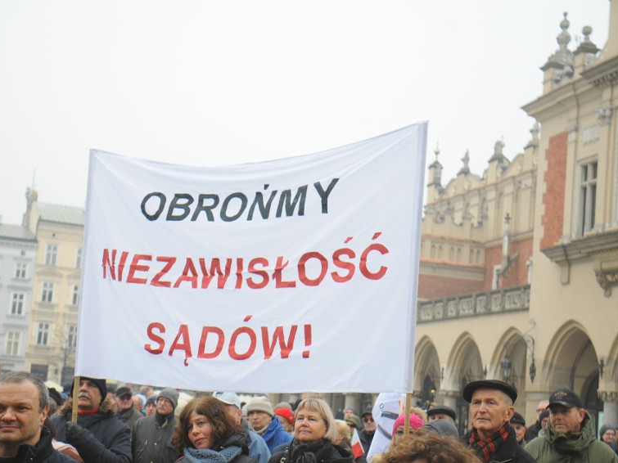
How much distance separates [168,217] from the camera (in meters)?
7.31

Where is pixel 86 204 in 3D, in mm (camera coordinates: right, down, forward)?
(-1667, -205, 7426)

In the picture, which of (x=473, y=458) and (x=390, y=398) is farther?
(x=390, y=398)

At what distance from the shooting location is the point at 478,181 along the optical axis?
5438cm

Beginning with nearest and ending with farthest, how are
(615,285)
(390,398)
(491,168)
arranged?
(390,398) → (615,285) → (491,168)

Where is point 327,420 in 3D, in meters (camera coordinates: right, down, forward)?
(0.11, 1.20, 6.27)

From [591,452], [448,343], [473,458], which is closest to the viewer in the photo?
[473,458]

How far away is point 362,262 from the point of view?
665cm

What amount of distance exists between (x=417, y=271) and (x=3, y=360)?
77.7 meters

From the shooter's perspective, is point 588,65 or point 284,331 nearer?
point 284,331

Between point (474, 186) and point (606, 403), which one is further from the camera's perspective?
point (474, 186)

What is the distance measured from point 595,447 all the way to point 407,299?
64.1 inches

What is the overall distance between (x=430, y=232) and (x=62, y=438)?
43.4m

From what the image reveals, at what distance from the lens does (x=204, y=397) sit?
584 cm

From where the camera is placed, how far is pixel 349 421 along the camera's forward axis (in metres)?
13.4

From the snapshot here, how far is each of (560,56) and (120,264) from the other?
2390 centimetres

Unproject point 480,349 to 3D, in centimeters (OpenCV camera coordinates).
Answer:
(546, 377, 3173)

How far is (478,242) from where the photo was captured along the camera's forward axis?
4990 cm

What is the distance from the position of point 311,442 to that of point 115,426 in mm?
1585

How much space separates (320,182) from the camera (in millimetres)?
6973

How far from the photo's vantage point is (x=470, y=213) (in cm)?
5388

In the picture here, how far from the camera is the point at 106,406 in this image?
7064mm

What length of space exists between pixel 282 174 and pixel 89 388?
6.77 feet
